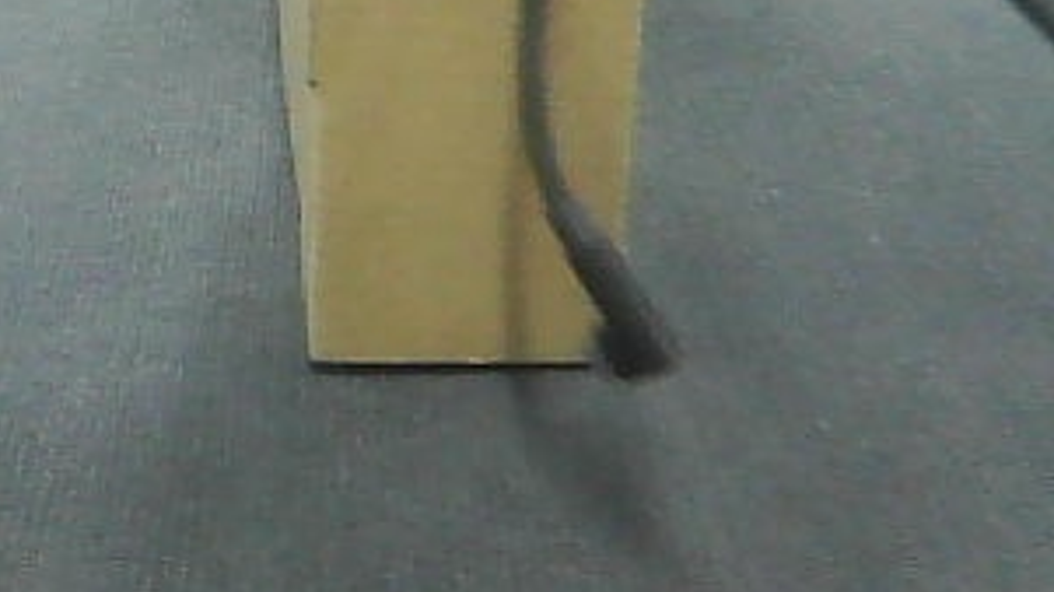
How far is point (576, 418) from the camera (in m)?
0.302
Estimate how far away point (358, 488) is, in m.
0.286
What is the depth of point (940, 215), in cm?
36.4
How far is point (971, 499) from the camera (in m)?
0.278
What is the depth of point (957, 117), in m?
0.405
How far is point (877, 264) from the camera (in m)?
0.348
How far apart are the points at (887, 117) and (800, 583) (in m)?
0.172
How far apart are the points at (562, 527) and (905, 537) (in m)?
0.054
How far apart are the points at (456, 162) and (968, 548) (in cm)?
10.0
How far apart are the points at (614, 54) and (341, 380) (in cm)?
7.6
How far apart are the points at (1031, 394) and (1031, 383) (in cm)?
0.4
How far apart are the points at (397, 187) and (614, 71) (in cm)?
4.1
